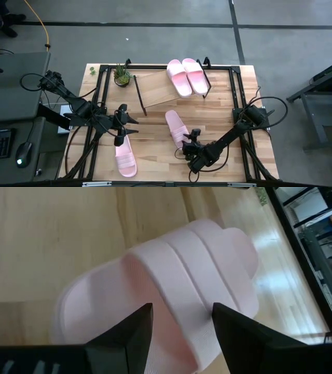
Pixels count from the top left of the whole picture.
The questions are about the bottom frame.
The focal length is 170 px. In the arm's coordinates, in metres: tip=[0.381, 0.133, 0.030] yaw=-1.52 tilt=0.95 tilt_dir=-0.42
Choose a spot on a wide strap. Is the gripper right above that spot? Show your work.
Wide strap: at (192, 270)
Spot straight below the gripper: (185, 309)
Error right in the picture ≈ -0.005 m (as if seen from straight overhead; perspective puts the point's pixel right of the landing spot)
Error up in the picture ≈ 0.020 m
Picture right, in the arm's axes = (cos(yaw), sin(yaw)) = (cos(-1.52), sin(-1.52)) = (0.051, -0.999)
Picture up, in the arm's axes = (-sin(yaw), cos(yaw)) = (0.999, 0.051)
Move = error right × picture right + error up × picture up = -0.005 × (0.051, -0.999) + 0.020 × (0.999, 0.051) = (0.020, 0.006) m
New position = tip + move = (0.381, 0.133) + (0.020, 0.006) = (0.401, 0.139) m
Distance to move = √(0.020² + 0.006²) = 0.021 m
Lined up (within 0.02 m)? 0.021 ≥ 0.02, so no
